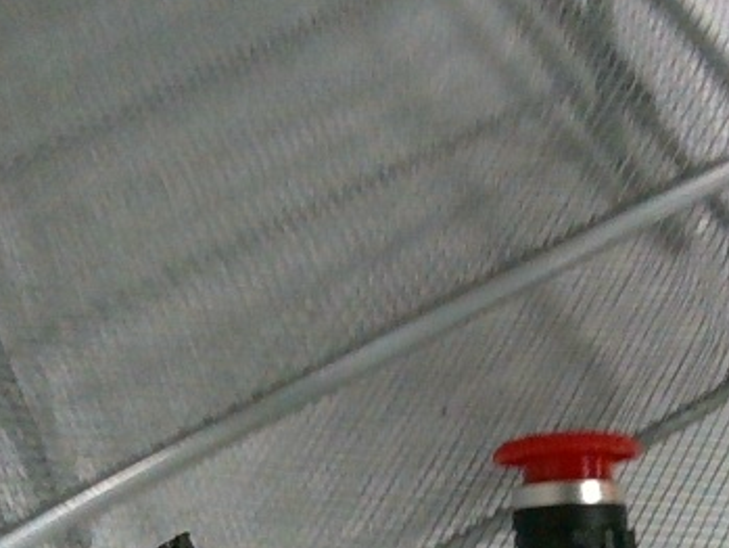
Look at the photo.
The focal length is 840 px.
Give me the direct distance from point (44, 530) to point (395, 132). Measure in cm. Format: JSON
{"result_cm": 24.5}
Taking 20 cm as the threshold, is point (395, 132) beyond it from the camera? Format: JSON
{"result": true}
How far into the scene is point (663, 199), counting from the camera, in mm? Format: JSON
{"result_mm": 213}
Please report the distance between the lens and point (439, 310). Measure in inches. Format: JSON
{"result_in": 8.0}
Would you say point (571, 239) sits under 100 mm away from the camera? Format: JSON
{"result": false}
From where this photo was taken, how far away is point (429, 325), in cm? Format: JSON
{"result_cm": 20.2}
